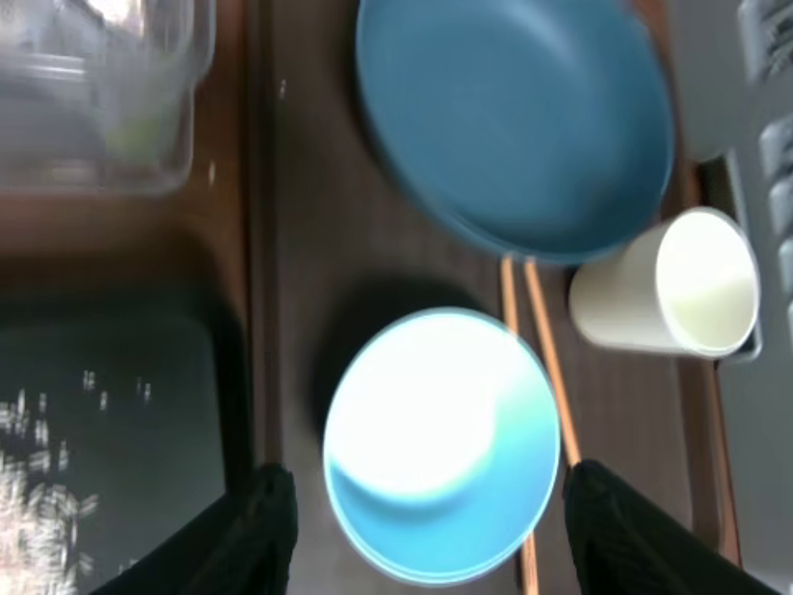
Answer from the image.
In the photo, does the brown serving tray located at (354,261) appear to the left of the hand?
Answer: yes
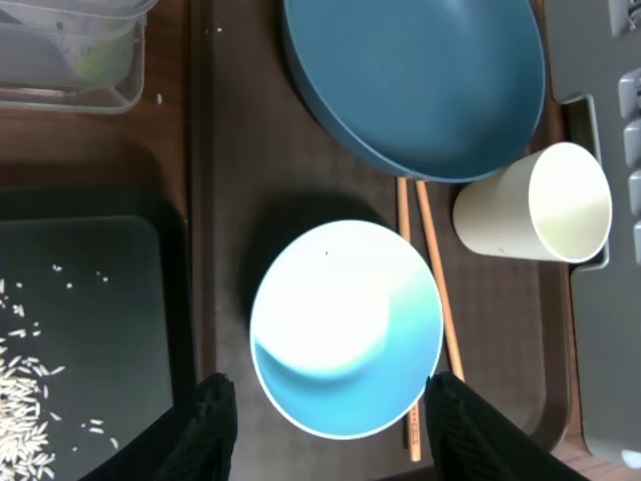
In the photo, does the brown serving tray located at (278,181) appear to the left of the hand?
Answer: yes
